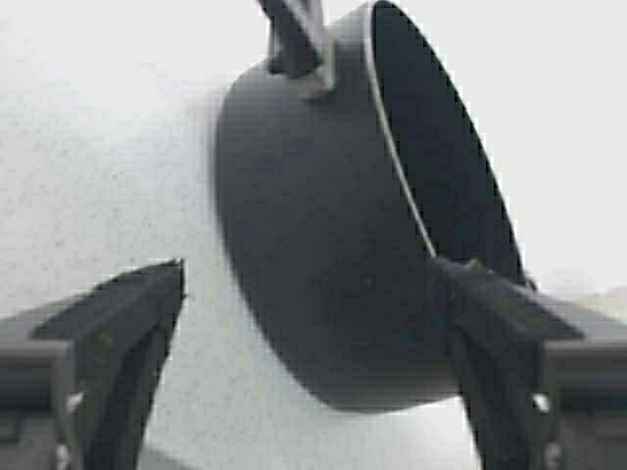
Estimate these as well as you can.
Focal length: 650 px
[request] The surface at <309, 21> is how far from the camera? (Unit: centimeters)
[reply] around 30.5 centimeters
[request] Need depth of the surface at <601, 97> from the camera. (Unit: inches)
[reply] around 30.8 inches
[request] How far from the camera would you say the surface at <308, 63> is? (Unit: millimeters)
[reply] around 319 millimeters
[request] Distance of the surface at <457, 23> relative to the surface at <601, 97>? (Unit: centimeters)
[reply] around 22.4 centimeters
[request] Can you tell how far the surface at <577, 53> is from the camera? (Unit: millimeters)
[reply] around 736 millimeters
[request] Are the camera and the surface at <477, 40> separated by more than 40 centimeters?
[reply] yes
